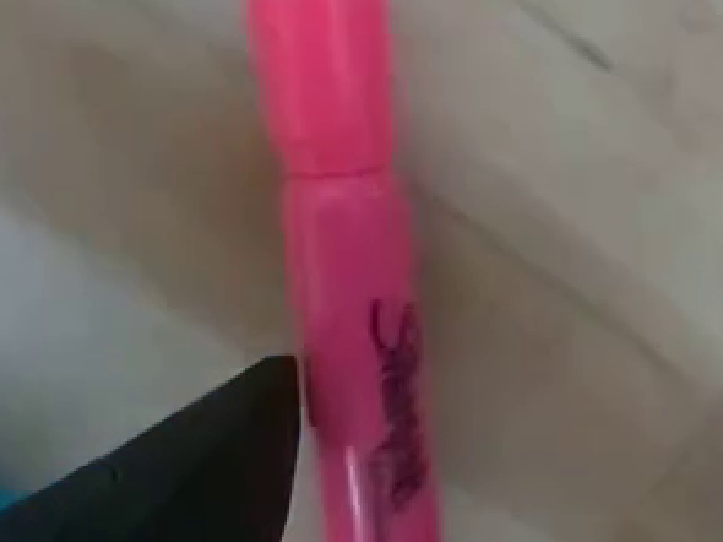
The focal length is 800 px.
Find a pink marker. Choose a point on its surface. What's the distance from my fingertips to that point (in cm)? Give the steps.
Where the fingertips would meet: at (520, 380), depth ≈ 10.9 cm
Pink marker: at (349, 312), depth ≈ 10.3 cm
Forward = object depth - fingertip depth = 10.3 - 10.9 = -0.6 cm
Right of the fingertips ≈ -2.3 cm
Down from the fingertips ≈ -1.0 cm
Total distance = sqrt(forward^2 + right^2 + down^2) = sqrt((-0.6)^2 + (-2.3)^2 + (-1.0)^2) = 2.6 cm
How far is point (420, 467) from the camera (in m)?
0.110
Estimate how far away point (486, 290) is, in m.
0.122
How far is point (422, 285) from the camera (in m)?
0.121
